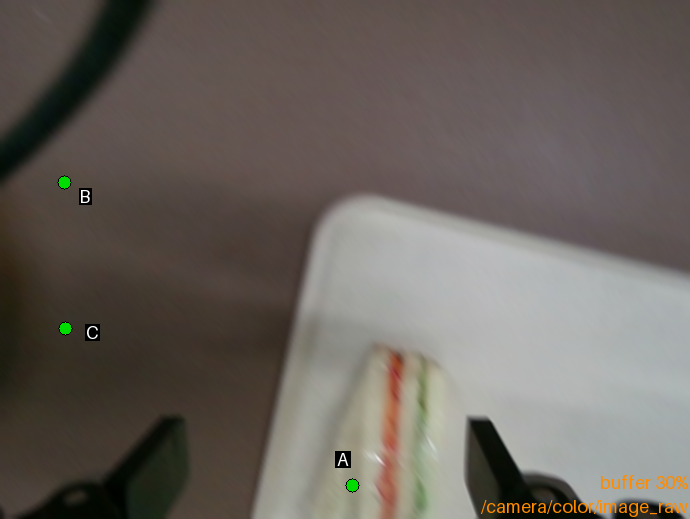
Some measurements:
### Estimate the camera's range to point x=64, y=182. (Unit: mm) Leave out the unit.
314

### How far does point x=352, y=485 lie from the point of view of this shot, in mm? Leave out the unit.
323

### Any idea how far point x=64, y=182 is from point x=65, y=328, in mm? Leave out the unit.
99

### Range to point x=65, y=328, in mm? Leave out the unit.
331

